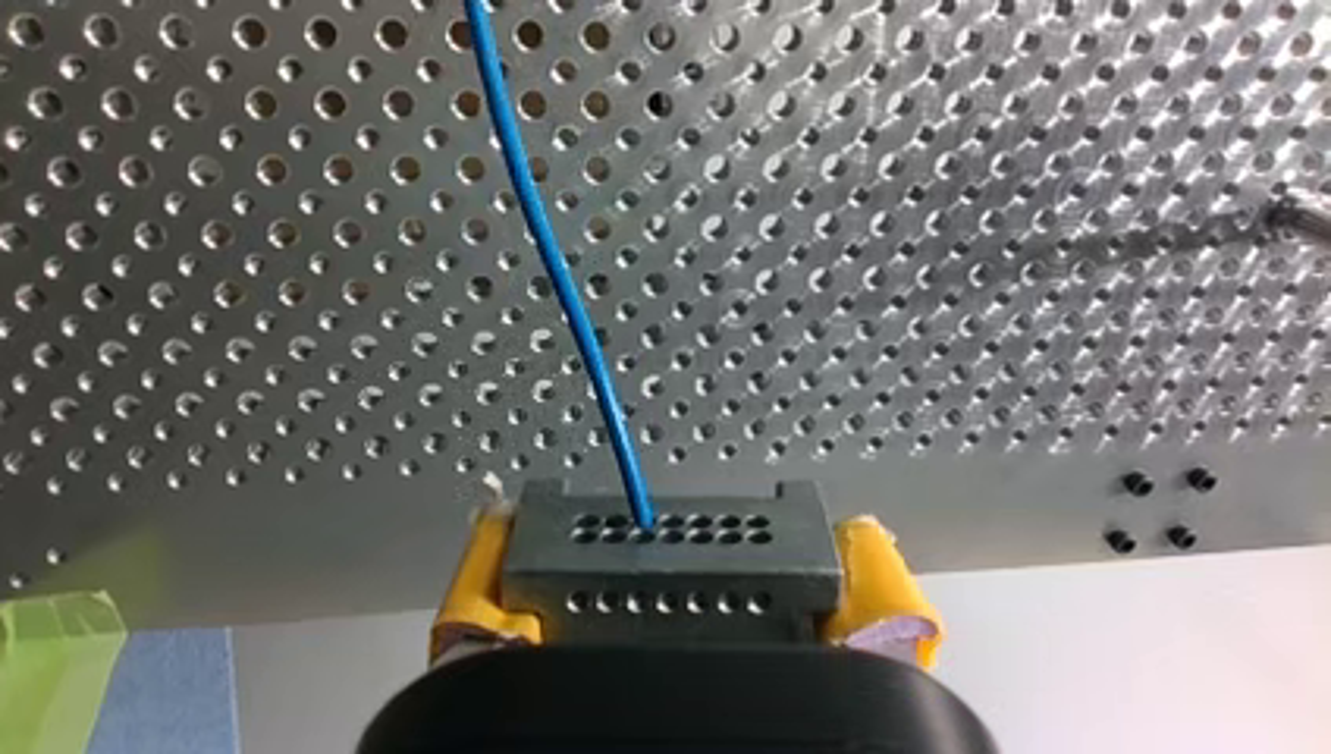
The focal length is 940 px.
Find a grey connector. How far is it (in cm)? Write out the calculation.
Position in the image: (660, 545)
Edge pixels: (503, 562), (836, 562)
Size in pixels = 836 - 503 = 333 px
Real size ≈ 4.2 cm
Distance from the camera = focal length * real size / size in pixels = 940 * 4.2 / 333 = 11.9 cm
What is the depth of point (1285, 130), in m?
0.338
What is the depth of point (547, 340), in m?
0.339
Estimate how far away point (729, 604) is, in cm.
12.1
